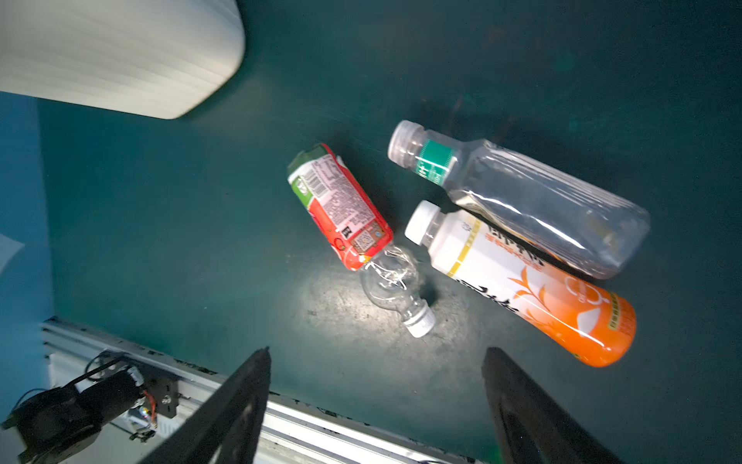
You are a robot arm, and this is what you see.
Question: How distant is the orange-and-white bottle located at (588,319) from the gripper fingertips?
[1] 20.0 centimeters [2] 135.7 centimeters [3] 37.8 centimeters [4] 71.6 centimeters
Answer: [1]

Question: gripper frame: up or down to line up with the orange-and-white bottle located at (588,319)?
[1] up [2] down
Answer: [2]

